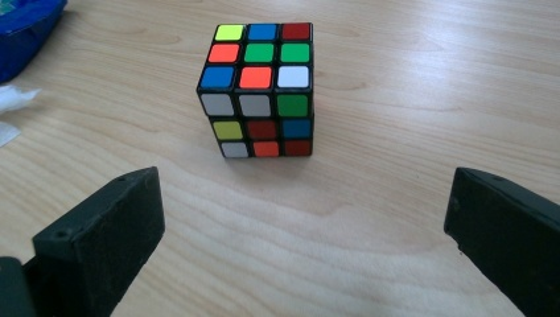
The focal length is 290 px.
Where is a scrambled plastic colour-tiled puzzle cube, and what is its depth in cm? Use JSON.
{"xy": [255, 83], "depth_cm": 14.1}
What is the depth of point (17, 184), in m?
0.183
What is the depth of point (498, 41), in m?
0.230
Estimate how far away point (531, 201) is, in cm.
6.7
